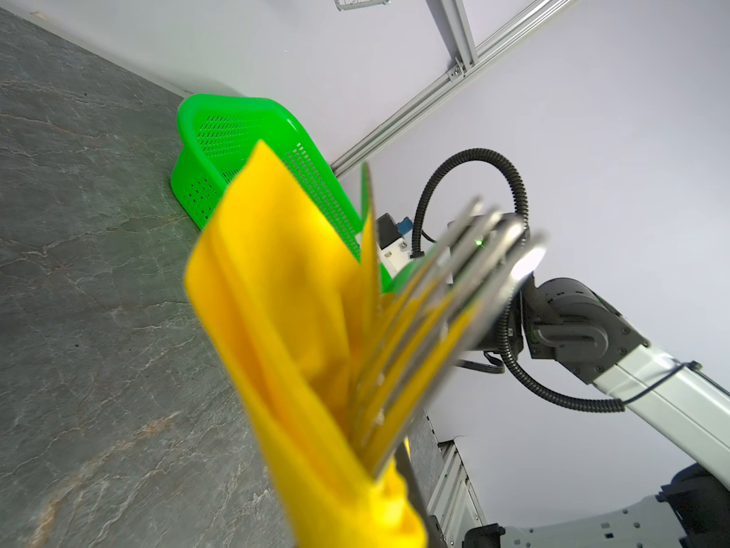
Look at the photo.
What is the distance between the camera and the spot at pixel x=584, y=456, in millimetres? 624 millimetres
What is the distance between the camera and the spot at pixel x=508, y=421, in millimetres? 681 millimetres
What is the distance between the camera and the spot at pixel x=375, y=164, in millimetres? 811 millimetres
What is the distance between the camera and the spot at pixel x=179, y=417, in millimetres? 284 millimetres
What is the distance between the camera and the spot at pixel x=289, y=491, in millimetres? 63 millimetres
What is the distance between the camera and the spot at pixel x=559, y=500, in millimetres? 647 millimetres
